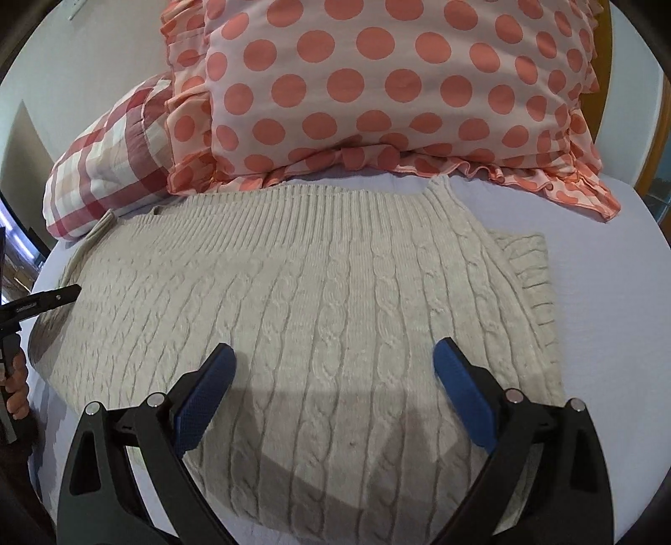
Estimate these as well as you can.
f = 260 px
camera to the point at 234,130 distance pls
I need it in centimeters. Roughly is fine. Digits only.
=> 19
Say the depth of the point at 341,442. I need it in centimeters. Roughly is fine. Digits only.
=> 9
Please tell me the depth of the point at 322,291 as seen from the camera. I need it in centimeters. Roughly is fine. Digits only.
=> 15
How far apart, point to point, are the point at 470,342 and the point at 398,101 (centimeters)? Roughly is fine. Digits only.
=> 18
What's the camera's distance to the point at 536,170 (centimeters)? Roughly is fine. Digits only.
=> 19
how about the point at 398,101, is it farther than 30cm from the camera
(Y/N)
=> N.
